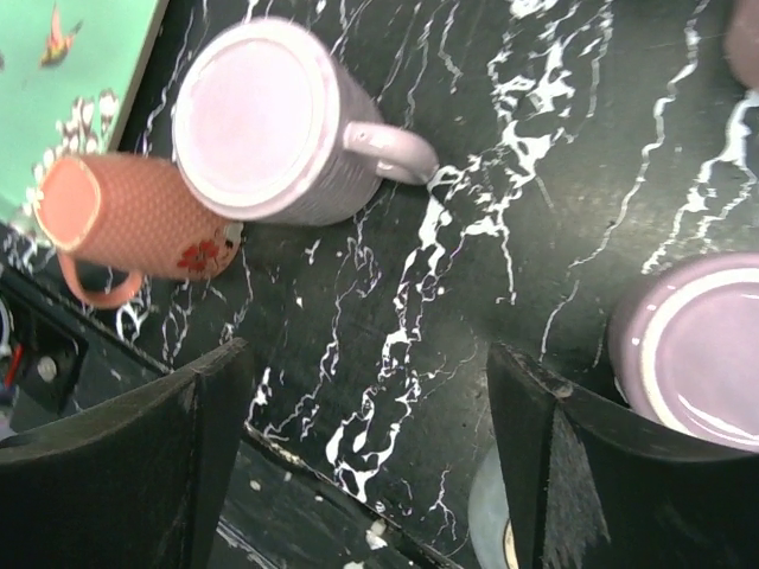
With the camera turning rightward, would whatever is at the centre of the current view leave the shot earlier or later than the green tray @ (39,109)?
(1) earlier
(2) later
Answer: 2
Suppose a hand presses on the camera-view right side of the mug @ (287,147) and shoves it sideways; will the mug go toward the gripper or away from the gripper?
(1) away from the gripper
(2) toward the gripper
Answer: 1
